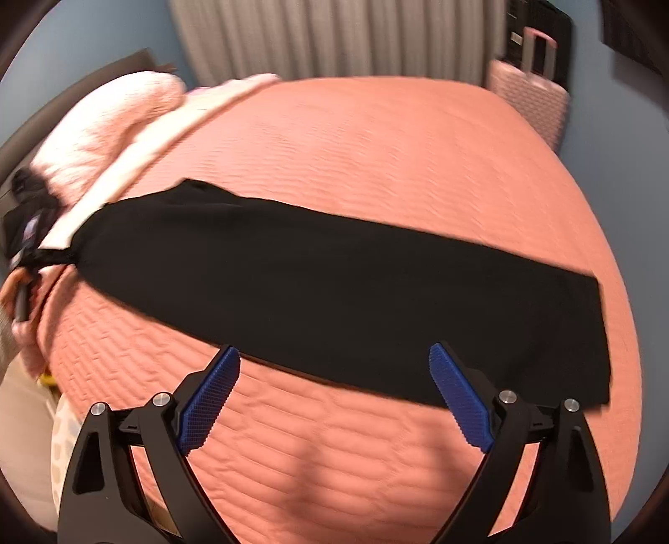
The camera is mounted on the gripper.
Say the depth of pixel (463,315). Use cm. Roughly 21.7 centimeters.
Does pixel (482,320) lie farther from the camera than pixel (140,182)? no
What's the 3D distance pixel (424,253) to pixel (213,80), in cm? It's about 229.2 centimeters.
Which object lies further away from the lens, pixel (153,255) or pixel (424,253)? It would be pixel (153,255).
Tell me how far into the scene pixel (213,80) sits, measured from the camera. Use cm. 151.1 centimeters from the camera.
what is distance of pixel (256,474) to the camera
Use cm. Close to 15.4 centimeters.
